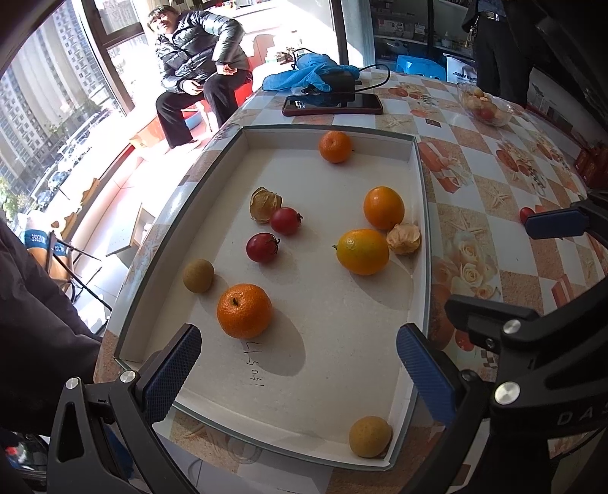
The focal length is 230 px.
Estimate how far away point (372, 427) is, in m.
0.106
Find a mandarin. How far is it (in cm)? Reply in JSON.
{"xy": [243, 307], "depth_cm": 13.8}
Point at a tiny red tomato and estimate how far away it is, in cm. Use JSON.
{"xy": [262, 246], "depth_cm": 17.3}
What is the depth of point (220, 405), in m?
0.137
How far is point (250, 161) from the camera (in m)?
0.263
